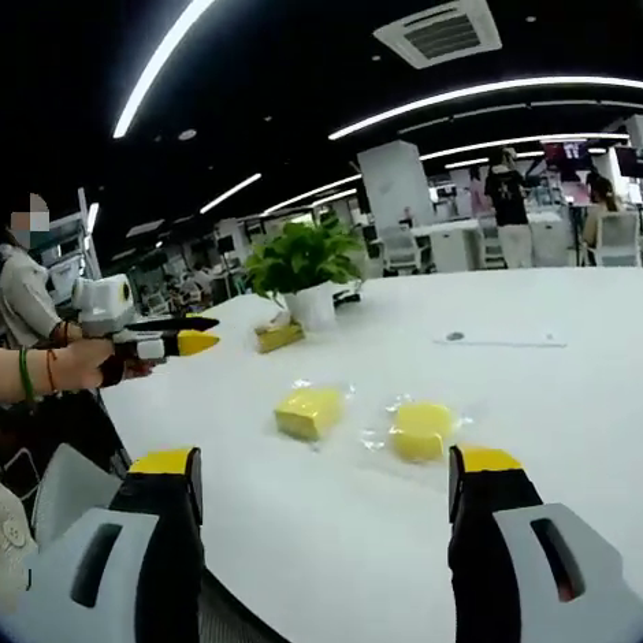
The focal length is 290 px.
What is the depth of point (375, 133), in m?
4.53
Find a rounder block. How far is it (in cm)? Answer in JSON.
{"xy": [423, 427], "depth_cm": 31.6}
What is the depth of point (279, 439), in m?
0.42
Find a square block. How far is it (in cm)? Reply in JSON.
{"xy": [308, 409], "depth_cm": 41.4}
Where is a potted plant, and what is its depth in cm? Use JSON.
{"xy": [303, 260], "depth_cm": 77.7}
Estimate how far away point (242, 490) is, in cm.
33.1
